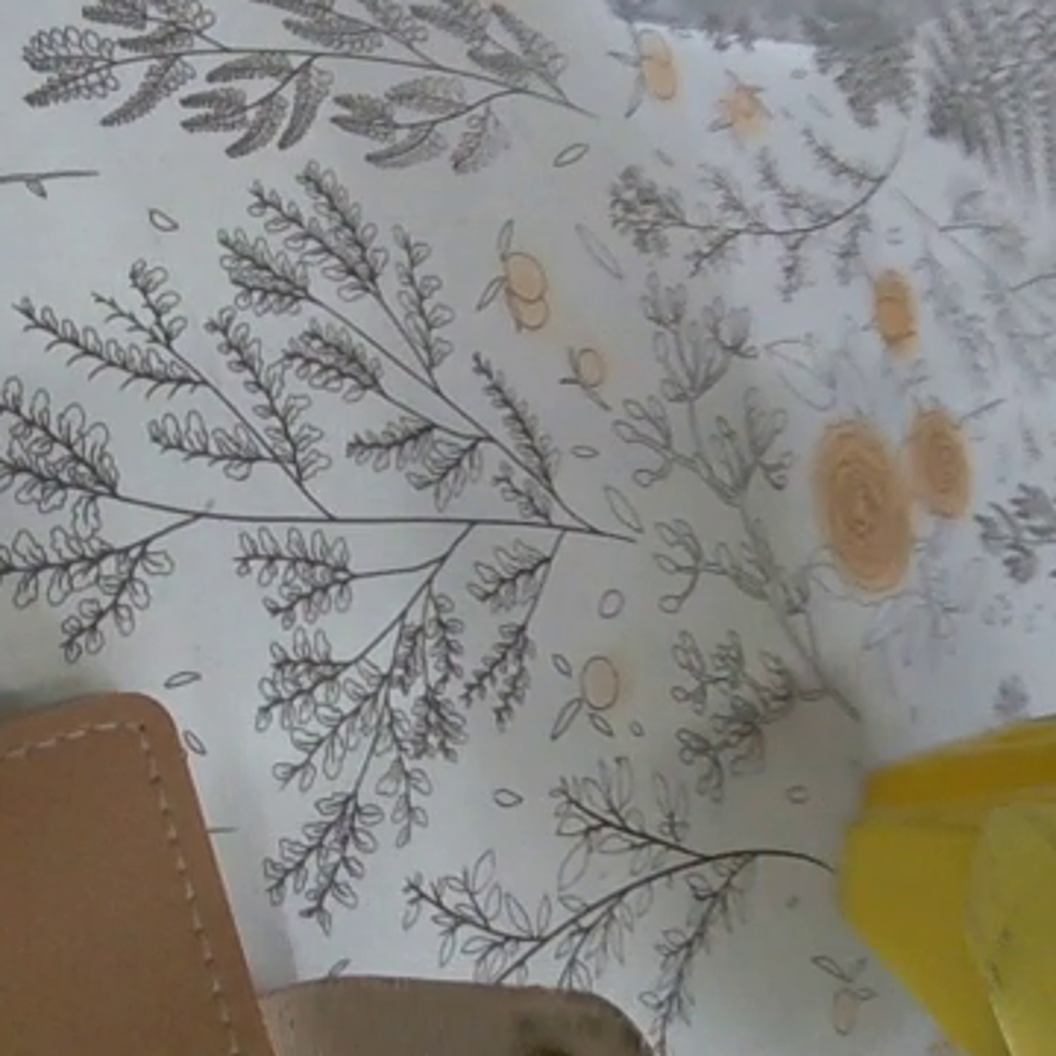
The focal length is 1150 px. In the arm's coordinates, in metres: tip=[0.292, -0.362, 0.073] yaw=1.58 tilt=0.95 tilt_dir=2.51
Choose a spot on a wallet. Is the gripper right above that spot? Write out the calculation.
Wallet: pixel (45, 1004)
Going straight down, the gripper lands at: (158, 848)
Gap right in the image ≈ -0.013 m
Gap up in the image ≈ -0.014 m
Image right, in the arm's axes = (cos(yaw), sin(yaw)) = (cos(1.58), sin(1.58)) = (-0.009, 1.000)
Image up, in the arm's axes = (-sin(yaw), cos(yaw)) = (-1.000, -0.009)
Move = gap right · image right + gap up · image up = -0.013 · (-0.009, 1.000) + (-0.014) · (-1.000, -0.009) = (0.014, -0.013) m
Target = tip + move = (0.292, -0.362) + (0.014, -0.013) = (0.306, -0.375) m
Distance to move = √(0.014² + (-0.013)²) = 0.019 m
Lined up (within 0.02 m)? 0.019 < 0.02, so yes
